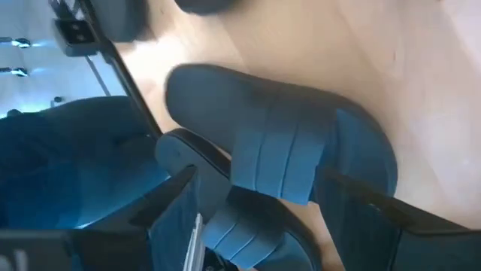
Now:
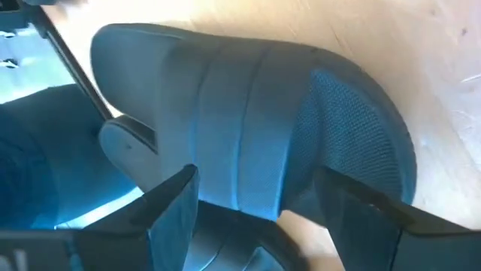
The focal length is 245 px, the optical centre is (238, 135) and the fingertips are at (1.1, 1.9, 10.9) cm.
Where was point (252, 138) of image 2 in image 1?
[298, 151]
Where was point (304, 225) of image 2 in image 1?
[318, 217]
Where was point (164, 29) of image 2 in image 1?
[232, 72]
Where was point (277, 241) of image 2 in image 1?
[299, 230]
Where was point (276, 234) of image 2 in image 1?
[297, 224]
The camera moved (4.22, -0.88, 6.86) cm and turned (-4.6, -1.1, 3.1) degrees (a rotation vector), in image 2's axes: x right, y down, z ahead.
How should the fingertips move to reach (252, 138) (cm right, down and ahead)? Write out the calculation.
In image 1: (298, 151)
Lens distortion: small
Without the rotation = (298, 151) rotated by (4.6, 1.1, -3.1) degrees = (303, 128)
Disparity in x = 303 − 252 = 51 px
Pixels from centre = 303 − 238 = 65 px
Depth = (focal length × move right − pixels from centre × move ahead) / disparity = (245 × 4.22 − 65 × 6.86) / 51 = (1033.9 − 445.9) / 51 = 588 / 51 = 11.5 cm
Right of the camera = (x − centre x) × depth / focal length = (252 − 238) × 11.5 / 245 = 0.7 cm
Down from the camera = (y − centre y) × depth / focal length = (138 − 135) × 11.5 / 245 = 0.1 cm
From the fingertips = (right, down, depth) − fingertips = (0.7, 0.1, 11.5) − (1.1, 1.9, 10.9) = (-0.4, -1.8, 0.6) cm
If I closed now, would that point be between the fingertips? maybe
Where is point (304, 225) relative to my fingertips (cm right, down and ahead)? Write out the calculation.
In image 1: (318, 217)
Lens distortion: small
Without the rotation = (318, 217) rotated by (4.6, 1.1, -3.1) degrees = (325, 192)
Disparity in y = 192 − 225 = -33 px
Pixels from centre = 192 − 135 = 57 px
Depth = (focal length × move down − pixels from centre × move ahead) / disparity = (245 × (-0.88) − 57 × 6.86) / (-33) = (-215.6 − 391.02) / (-33) = -606.62 / (-33) = 18.4 cm
Right of the camera = (x − centre x) × depth / focal length = (304 − 238) × 18.4 / 245 = 5.0 cm
Down from the camera = (y − centre y) × depth / focal length = (225 − 135) × 18.4 / 245 = 6.8 cm
From the fingertips = (right, down, depth) − fingertips = (5.0, 6.8, 18.4) − (1.1, 1.9, 10.9) = (3.9, 4.9, 7.5) cm
If I closed now, would that point be between the fingertips? no
